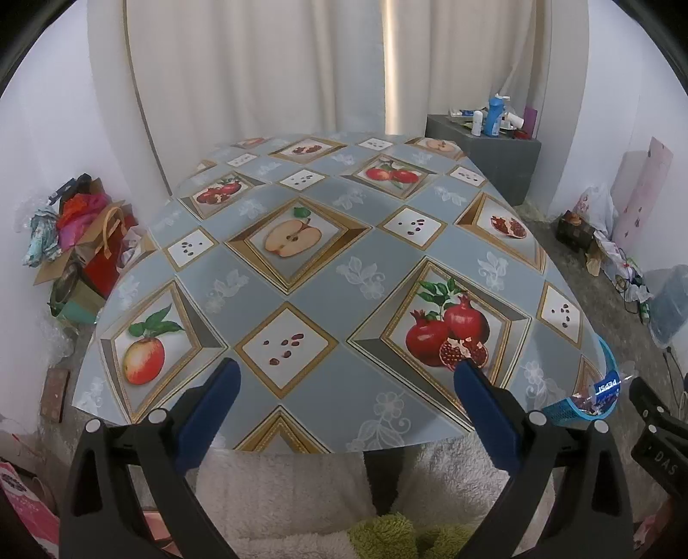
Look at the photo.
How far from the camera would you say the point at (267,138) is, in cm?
Approx. 56.1 centimetres

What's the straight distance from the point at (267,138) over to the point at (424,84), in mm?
Approx. 751 millimetres

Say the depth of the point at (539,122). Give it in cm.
Approx. 88.0 centimetres

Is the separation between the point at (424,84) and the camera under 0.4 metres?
No

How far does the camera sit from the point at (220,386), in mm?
Approx. 89 millimetres

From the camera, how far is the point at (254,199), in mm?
Approx. 360 millimetres

